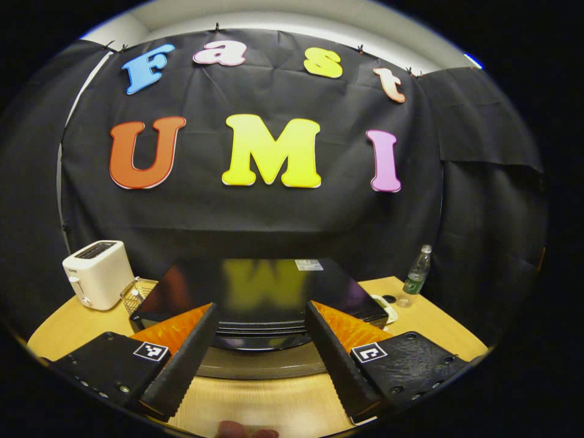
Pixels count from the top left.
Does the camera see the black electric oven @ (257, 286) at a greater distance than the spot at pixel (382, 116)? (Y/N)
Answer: N
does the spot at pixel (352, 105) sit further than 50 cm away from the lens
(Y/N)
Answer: Y
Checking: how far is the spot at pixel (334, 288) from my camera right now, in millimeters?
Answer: 266 mm
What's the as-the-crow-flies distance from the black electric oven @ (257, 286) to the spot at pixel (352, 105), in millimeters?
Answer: 829 mm
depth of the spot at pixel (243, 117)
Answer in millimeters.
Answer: 600 mm
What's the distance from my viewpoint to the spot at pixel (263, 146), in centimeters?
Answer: 62.5 cm
